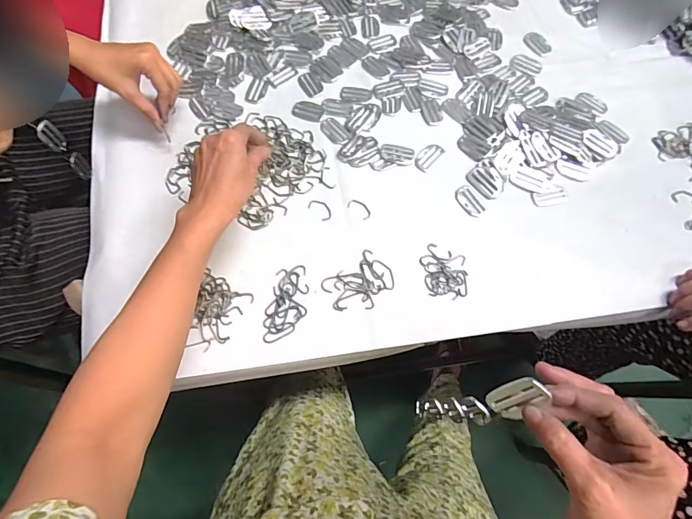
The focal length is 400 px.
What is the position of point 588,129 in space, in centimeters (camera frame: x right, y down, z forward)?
(33.5, -18.0, 55.7)

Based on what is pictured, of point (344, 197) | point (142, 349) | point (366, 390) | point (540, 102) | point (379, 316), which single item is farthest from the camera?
point (366, 390)

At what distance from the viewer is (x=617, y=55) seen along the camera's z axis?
2.052ft

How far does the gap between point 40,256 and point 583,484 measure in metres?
0.642

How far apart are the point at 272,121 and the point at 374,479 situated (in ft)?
1.625

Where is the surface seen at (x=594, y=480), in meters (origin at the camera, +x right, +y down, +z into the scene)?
(0.148, 0.132, 0.241)

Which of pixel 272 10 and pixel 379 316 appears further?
pixel 272 10

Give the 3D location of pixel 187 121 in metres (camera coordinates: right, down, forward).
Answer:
(-0.224, -0.196, 0.570)

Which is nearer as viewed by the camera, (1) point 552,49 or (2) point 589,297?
(2) point 589,297

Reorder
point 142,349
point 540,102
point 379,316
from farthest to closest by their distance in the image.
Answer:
point 540,102
point 379,316
point 142,349

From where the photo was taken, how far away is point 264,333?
46.8cm

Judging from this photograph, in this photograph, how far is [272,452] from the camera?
1.696 feet

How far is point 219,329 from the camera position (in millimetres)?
467

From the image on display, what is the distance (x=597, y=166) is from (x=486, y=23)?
0.292m

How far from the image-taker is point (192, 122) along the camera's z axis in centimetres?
57.0

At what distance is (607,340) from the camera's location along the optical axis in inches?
30.48

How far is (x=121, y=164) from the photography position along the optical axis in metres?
0.539

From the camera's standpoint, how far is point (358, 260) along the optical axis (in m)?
0.499

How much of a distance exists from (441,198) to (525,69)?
0.876 feet

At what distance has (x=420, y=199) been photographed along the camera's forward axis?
0.537 metres

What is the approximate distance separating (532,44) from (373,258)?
445 millimetres

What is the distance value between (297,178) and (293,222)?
2.59 inches

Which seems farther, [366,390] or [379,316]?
[366,390]
